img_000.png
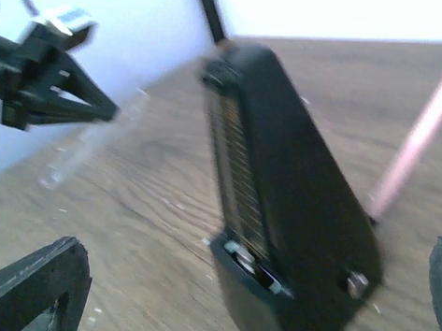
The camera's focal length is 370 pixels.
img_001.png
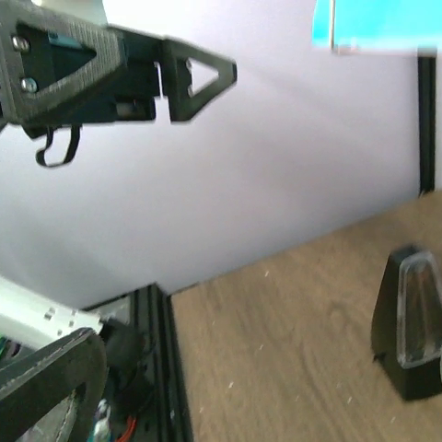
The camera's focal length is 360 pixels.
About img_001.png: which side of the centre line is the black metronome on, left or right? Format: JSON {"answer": "right"}
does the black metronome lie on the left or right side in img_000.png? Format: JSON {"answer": "right"}
